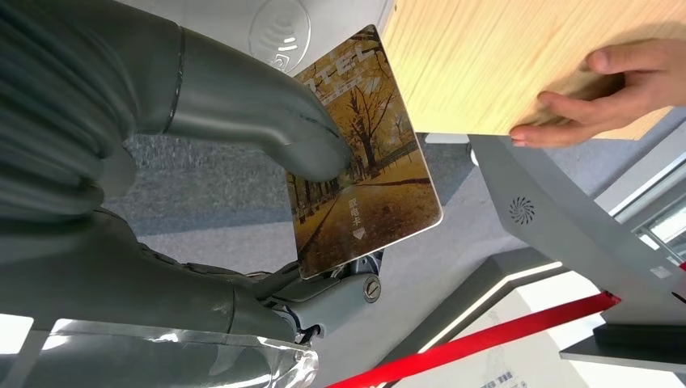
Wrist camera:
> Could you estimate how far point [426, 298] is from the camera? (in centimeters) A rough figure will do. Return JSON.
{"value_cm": 336}
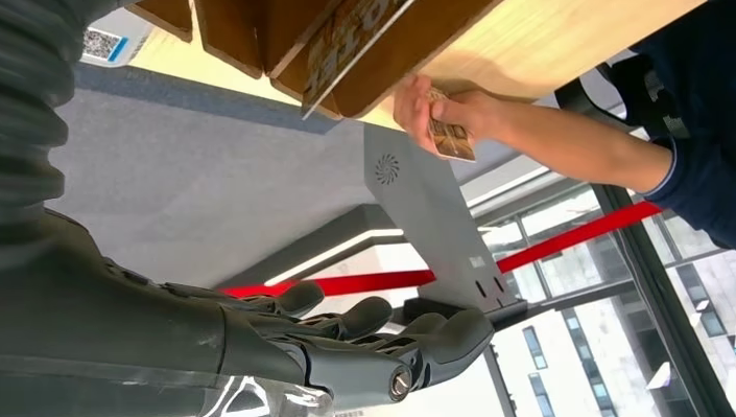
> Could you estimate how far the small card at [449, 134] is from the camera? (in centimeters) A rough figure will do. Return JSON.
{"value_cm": 42}
